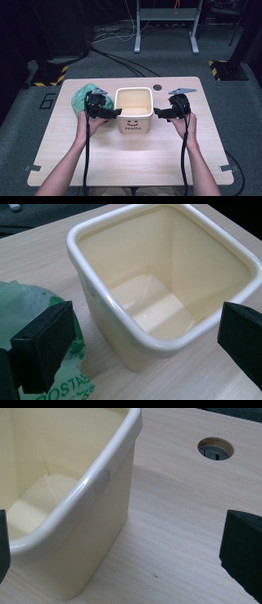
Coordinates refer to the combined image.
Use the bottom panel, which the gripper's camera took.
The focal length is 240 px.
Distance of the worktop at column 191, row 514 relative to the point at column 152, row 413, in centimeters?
20.8
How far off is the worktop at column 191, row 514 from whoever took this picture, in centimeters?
30.5
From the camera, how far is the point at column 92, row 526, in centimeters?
18.6
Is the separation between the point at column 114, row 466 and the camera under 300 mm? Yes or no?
yes
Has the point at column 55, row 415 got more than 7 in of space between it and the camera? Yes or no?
yes
